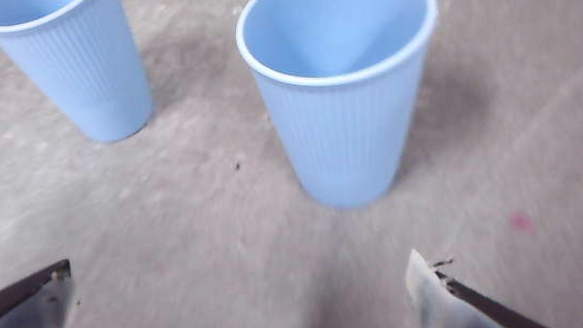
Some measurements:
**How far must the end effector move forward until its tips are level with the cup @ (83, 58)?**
17.3 centimetres.

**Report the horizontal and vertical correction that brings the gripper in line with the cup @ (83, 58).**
Left 9.4 centimetres, then up 3.6 centimetres.

